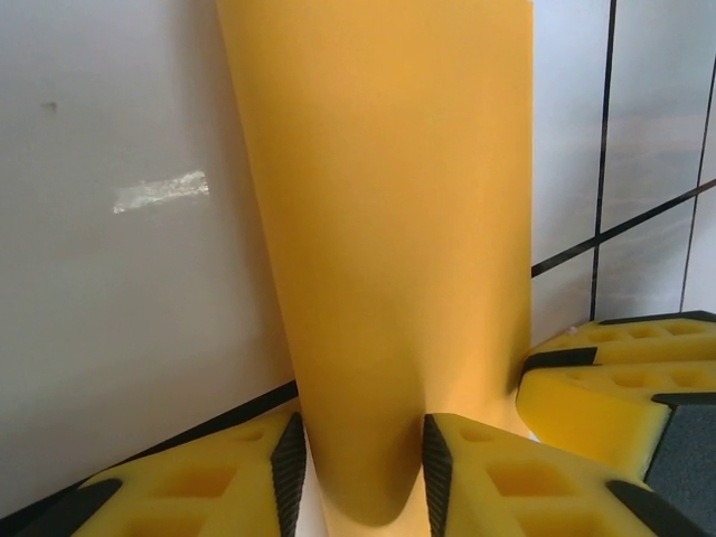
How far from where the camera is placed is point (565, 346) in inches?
5.68

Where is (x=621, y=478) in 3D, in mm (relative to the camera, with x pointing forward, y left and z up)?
(63, -38, -30)

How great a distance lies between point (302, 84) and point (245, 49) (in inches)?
0.40

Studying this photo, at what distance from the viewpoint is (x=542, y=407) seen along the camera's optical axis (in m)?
0.128

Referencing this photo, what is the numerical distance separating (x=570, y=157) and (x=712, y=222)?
0.161 m

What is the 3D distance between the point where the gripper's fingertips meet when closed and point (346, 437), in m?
0.004

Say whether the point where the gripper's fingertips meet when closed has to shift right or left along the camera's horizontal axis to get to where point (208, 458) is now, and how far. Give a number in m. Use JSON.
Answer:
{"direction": "left", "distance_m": 0.025}

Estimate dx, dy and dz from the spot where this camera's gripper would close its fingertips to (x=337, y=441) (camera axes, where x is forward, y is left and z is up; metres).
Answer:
(0.002, 0.005, -0.003)

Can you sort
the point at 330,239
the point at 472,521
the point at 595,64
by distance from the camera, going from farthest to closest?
1. the point at 595,64
2. the point at 330,239
3. the point at 472,521

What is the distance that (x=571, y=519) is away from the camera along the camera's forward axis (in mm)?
57

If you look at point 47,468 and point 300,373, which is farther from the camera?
point 300,373

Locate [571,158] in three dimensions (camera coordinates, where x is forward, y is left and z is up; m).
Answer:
(0.139, -0.068, 0.036)

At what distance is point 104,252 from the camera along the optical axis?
0.216 feet

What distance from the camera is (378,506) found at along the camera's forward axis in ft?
0.344

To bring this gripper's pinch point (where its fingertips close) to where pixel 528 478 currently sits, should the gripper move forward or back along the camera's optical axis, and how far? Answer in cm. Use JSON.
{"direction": "back", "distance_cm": 2.4}

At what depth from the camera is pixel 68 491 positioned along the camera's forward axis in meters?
0.070

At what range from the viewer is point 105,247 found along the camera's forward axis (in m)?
0.066

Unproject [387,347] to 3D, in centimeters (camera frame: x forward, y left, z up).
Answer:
(9.6, -0.7, -1.7)

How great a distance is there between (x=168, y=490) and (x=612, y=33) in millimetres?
171

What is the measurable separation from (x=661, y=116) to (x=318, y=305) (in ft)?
0.557

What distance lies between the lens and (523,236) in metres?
0.131

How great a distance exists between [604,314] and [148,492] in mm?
175

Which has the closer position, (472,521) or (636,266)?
(472,521)

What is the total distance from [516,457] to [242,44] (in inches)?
3.09

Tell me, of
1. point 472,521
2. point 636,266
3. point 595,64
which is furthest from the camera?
point 636,266

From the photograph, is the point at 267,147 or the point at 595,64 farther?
the point at 595,64

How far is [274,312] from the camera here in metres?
0.086
